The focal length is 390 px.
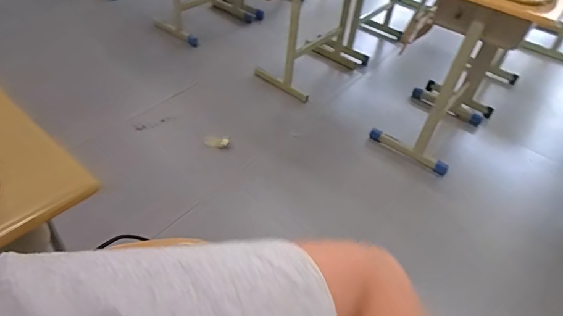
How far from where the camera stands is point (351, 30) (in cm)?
234.9

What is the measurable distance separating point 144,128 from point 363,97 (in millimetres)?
1309

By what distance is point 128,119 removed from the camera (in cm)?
181.1

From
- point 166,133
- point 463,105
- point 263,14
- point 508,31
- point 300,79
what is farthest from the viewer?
point 263,14

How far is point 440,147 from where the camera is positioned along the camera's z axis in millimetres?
2017

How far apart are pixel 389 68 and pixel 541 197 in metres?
1.095

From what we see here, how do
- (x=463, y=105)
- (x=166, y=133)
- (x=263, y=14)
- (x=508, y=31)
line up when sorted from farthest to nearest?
(x=263, y=14) > (x=463, y=105) > (x=166, y=133) > (x=508, y=31)

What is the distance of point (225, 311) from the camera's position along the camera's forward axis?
0.199 metres

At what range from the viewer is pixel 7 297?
5.74 inches

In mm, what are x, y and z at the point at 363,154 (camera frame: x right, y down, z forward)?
(407, -17, 1942)

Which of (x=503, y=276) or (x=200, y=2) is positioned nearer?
(x=503, y=276)

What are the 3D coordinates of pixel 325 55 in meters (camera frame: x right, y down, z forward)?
(0.268, -0.628, 2.420)

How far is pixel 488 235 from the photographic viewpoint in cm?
219.7

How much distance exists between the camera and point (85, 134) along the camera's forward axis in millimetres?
1722

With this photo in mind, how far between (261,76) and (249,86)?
0.184m

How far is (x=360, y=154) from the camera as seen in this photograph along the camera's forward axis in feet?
6.374

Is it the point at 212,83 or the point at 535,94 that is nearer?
the point at 212,83

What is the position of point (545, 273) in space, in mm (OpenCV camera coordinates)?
(1069, 469, 1594)

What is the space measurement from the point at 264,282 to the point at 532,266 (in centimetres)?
217.5

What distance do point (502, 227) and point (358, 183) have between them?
2.905ft

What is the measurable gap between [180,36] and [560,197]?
222.6 cm

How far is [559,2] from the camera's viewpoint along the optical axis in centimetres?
133.3

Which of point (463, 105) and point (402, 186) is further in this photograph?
point (463, 105)
